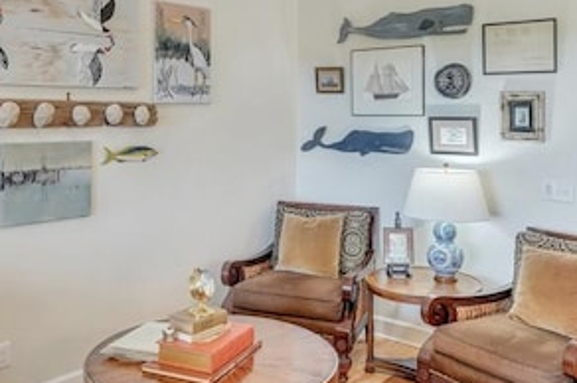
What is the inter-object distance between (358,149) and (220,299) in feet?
4.50

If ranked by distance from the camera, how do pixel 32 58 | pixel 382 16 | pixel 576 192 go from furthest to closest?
pixel 382 16
pixel 576 192
pixel 32 58

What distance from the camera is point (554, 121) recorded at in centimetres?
351

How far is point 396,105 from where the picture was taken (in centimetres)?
411

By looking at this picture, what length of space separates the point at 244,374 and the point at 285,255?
1.59 meters

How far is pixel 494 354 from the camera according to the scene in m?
2.86

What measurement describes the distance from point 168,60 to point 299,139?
135cm

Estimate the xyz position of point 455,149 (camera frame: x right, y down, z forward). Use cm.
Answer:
(104, -28, 389)

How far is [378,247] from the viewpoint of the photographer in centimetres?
411

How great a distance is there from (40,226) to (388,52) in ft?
7.93

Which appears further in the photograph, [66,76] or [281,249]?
[281,249]

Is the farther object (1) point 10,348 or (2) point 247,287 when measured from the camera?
(2) point 247,287

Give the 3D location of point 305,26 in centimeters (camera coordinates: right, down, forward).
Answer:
(13, -123, 450)

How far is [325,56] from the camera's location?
14.5 ft

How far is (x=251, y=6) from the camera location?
13.6ft

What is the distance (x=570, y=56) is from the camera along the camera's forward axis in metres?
3.41

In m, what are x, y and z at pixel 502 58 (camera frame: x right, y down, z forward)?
(1.27, -0.80, 3.63)

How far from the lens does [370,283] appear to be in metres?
3.61

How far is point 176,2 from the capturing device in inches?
143

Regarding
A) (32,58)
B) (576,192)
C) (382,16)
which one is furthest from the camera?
(382,16)

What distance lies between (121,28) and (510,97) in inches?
89.7

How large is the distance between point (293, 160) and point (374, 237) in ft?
3.22

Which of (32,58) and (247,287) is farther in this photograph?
(247,287)
